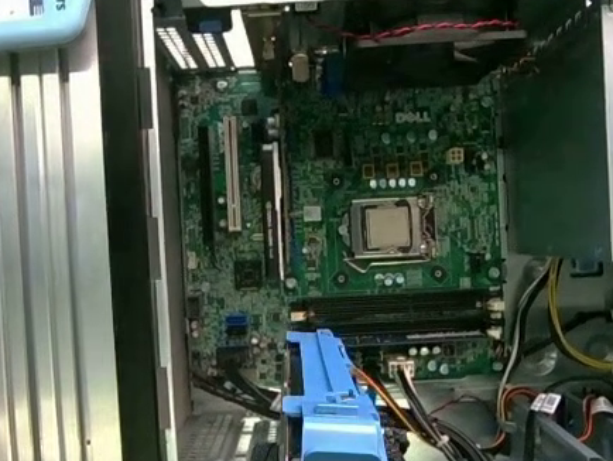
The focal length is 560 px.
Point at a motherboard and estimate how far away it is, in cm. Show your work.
Position in the image: (342, 212)
Opposite edges: (182, 230), (498, 220)
Apparent size = sqrt((498 - 182)**2 + (230 - 220)**2) = 316 px
Real size ~ 24.3 cm
Distance = focal length * real size / apparent size = 560 * 24.3 / 316 = 43.1 cm
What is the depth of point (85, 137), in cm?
45.3
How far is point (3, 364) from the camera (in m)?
0.456
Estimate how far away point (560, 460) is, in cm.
34.6
